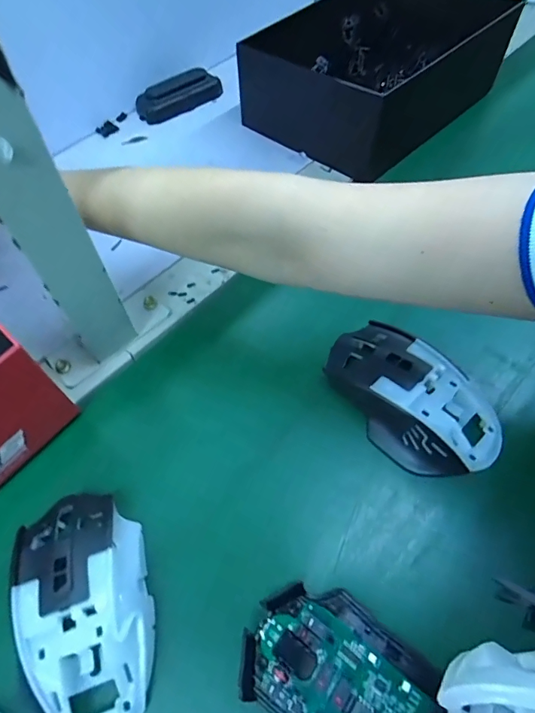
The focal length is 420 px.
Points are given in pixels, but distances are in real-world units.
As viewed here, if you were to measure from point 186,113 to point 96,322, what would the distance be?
13.78 inches

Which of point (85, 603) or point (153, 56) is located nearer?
point (85, 603)

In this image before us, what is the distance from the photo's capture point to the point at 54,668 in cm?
19.7

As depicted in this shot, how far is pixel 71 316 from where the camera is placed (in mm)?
265

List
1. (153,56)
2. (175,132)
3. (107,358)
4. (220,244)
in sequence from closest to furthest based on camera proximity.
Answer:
(220,244), (107,358), (175,132), (153,56)

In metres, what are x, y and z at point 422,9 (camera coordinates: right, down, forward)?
(0.171, -0.392, 0.474)

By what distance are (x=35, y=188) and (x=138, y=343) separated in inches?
6.05

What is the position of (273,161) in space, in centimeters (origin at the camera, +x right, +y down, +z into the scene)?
(0.4, -21.6, 45.5)

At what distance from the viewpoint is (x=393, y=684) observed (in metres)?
0.22

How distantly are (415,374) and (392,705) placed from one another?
16.7 centimetres

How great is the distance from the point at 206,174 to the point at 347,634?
0.860ft

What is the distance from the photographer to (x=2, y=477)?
0.865 ft

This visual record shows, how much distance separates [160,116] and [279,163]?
17.0cm

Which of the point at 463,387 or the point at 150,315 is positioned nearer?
the point at 463,387

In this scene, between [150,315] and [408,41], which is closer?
[150,315]

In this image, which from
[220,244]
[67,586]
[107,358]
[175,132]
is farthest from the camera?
[175,132]

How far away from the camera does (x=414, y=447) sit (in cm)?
27.4

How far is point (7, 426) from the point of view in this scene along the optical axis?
25.1cm

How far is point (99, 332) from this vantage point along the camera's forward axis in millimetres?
292

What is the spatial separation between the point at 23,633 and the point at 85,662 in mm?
33

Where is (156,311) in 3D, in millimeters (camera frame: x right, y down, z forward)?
(-94, -39, 342)

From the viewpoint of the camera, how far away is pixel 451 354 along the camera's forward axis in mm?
332

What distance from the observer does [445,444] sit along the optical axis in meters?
0.26
